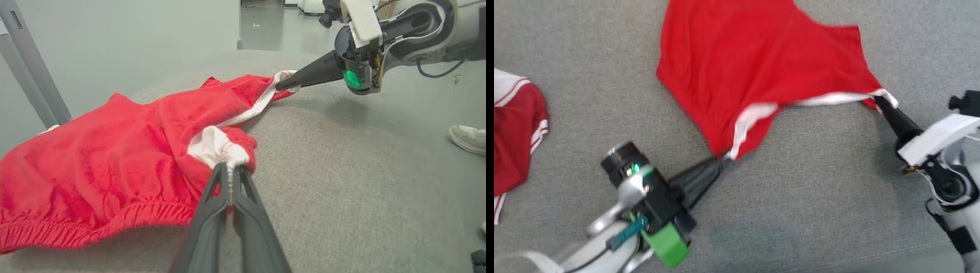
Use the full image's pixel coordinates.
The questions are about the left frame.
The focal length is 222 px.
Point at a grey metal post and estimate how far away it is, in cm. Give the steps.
Location: (21, 64)
Opposite edges: (9, 66), (38, 50)
Apparent size = sqrt((38 - 9)**2 + (66 - 50)**2) = 33 px
True size ~ 6.9 cm
Distance = focal length * true size / apparent size = 222 * 6.9 / 33 = 46.4 cm
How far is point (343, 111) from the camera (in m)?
0.319
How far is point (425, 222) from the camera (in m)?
0.184
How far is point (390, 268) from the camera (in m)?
0.152
